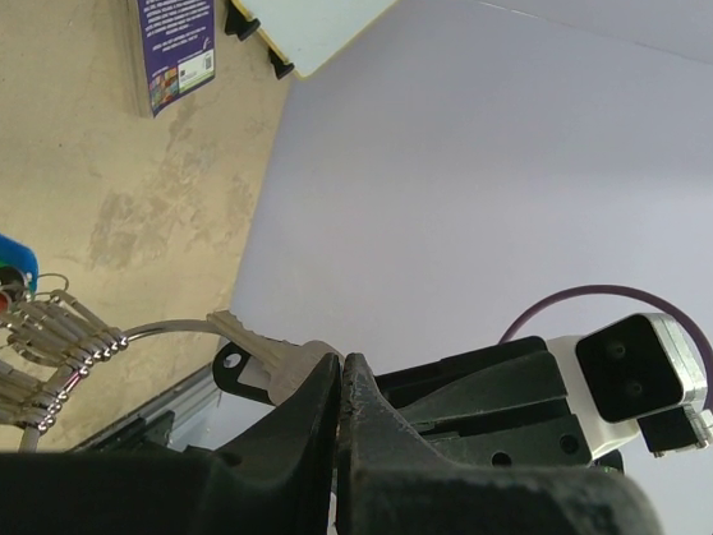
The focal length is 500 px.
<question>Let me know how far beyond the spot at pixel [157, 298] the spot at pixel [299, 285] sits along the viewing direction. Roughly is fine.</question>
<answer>26 centimetres.</answer>
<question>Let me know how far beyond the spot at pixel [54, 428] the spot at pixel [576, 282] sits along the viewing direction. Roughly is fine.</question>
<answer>30 centimetres.</answer>
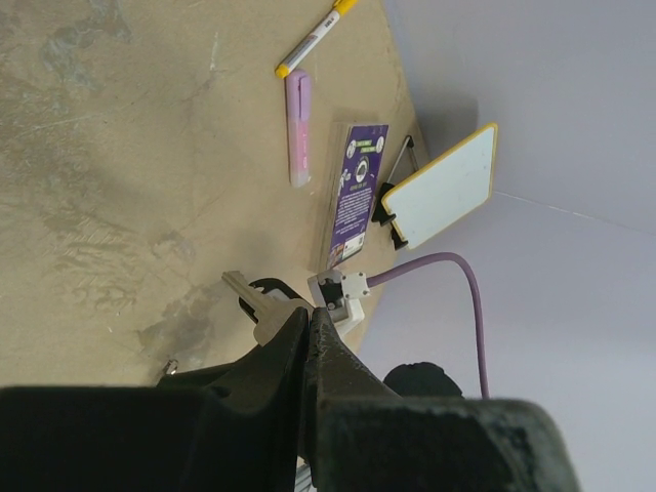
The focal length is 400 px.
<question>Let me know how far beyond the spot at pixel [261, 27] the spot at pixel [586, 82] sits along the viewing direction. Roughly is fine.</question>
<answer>16 centimetres.</answer>
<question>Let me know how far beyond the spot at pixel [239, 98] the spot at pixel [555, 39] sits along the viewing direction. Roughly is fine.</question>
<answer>11 centimetres.</answer>
